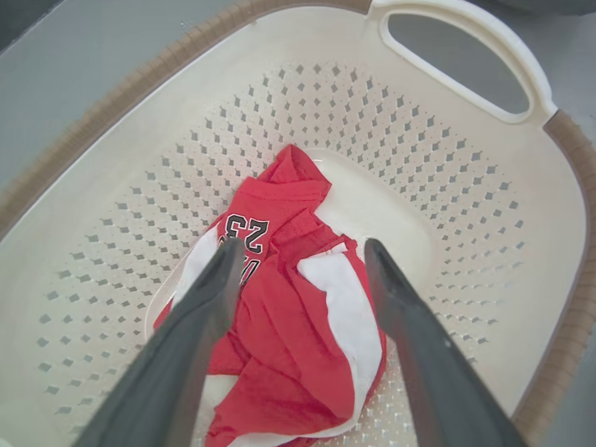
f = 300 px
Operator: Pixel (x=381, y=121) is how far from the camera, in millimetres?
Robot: 227 millimetres
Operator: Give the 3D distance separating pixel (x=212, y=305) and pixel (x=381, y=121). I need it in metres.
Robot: 0.197 metres
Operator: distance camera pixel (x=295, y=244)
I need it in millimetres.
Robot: 245 millimetres
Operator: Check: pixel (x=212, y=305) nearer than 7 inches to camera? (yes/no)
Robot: yes
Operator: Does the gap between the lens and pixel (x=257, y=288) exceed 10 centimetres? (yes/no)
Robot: yes
